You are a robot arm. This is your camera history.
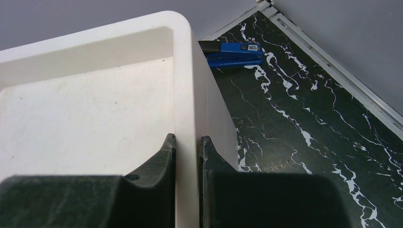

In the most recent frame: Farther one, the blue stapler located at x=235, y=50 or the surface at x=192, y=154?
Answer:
The blue stapler located at x=235, y=50
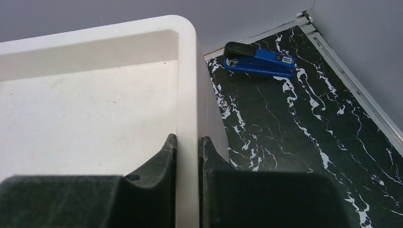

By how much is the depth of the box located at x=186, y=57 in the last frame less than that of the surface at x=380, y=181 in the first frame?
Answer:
16.7cm
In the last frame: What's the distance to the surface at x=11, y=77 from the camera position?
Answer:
Around 21.9cm
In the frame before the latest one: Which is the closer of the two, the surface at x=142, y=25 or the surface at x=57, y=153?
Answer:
The surface at x=142, y=25
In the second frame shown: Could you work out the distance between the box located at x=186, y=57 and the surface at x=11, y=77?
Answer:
Around 20.7cm
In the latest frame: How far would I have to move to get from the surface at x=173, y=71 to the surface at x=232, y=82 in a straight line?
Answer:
Around 29.0cm
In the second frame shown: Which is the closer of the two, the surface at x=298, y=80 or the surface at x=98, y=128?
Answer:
The surface at x=98, y=128
